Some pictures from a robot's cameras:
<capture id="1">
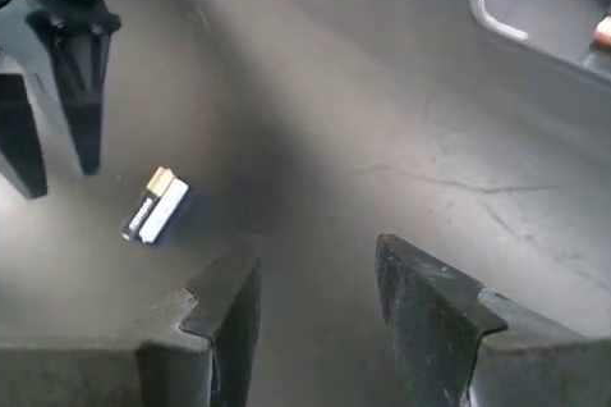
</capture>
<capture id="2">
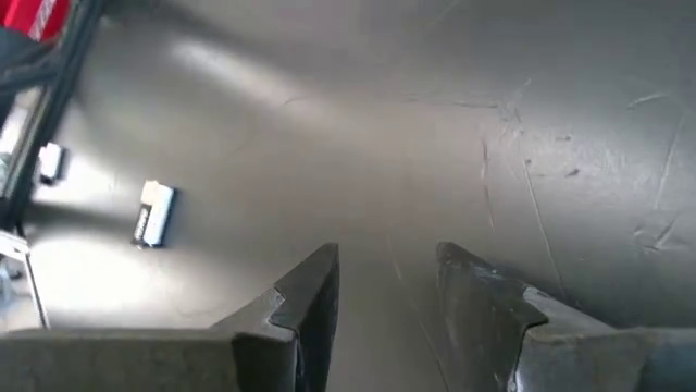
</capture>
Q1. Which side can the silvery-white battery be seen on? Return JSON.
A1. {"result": "left"}

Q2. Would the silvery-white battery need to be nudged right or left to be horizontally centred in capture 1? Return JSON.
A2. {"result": "right"}

